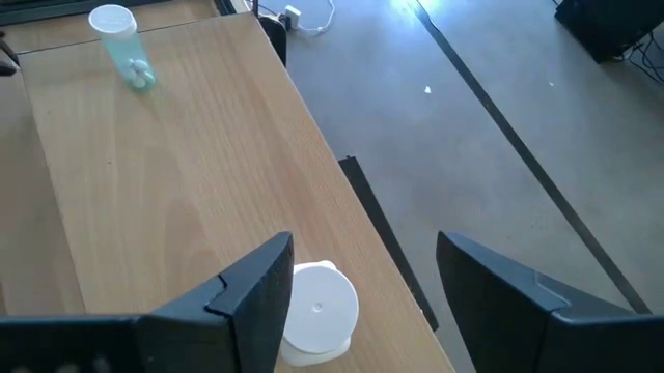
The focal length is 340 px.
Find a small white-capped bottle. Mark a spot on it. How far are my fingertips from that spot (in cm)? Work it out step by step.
Where the fingertips would meet: pixel (370, 245), depth ~ 10.9 cm
Small white-capped bottle: pixel (111, 20), depth ~ 21.7 cm
Forward = object depth - fingertip depth = 21.7 - 10.9 = 10.8 cm
Right of the fingertips ~ -15.9 cm
Down from the fingertips ~ -12.9 cm
Distance = sqrt(forward**2 + right**2 + down**2) = sqrt(10.8**2 + (-15.9)**2 + (-12.9)**2) = 23.1 cm
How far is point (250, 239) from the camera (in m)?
0.238
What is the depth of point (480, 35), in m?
1.977
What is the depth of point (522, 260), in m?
1.436
